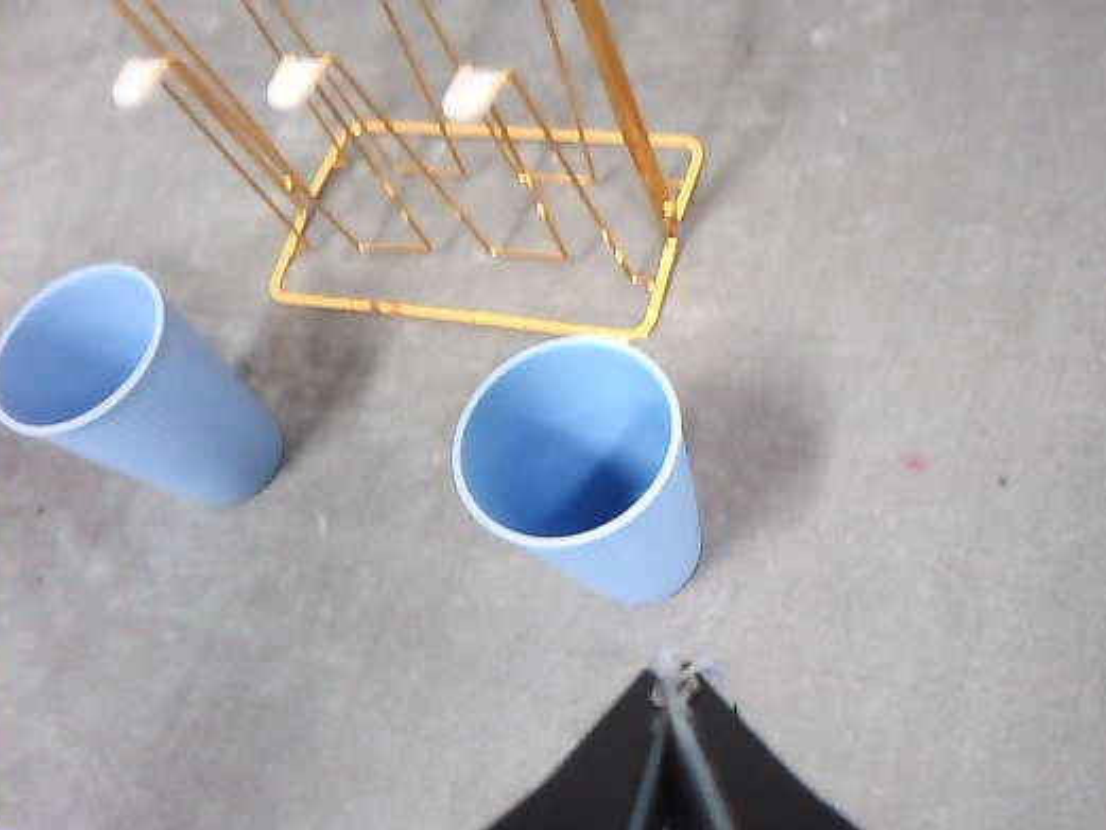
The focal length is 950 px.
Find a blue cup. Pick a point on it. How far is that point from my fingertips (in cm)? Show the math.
Where the fingertips would meet: at (678, 691), depth ≈ 13.4 cm
Blue cup: at (102, 372), depth ≈ 45.1 cm
Forward = object depth - fingertip depth = 45.1 - 13.4 = 31.7 cm
Right of the fingertips ≈ -27.0 cm
Down from the fingertips ≈ -8.9 cm
Total distance = √(forward² + right² + down²) = √(31.7² + (-27.0)² + (-8.9)²) = 42.6 cm
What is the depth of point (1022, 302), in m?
0.44
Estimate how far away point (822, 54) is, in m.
0.52
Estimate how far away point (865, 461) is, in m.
0.42
